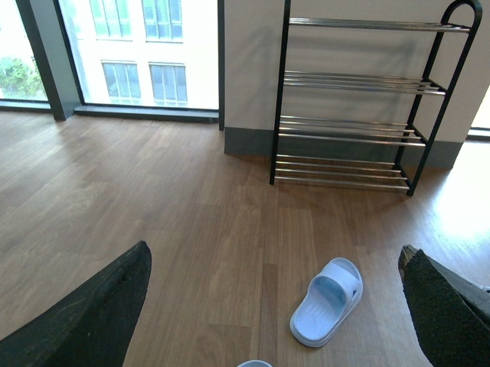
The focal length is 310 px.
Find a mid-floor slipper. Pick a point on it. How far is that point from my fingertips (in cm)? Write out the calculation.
Where the fingertips would meet: at (271, 251), depth ≈ 10.2 cm
Mid-floor slipper: at (327, 300), depth ≈ 63.9 cm
Forward = object depth − fingertip depth = 63.9 − 10.2 = 53.7 cm
Right of the fingertips ≈ 16.5 cm
Down from the fingertips ≈ 21.7 cm
Distance = √(forward² + right² + down²) = √(53.7² + 16.5² + 21.7²) = 60.2 cm
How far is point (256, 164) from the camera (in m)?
1.209
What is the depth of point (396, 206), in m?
0.974
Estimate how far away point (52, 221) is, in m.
0.920
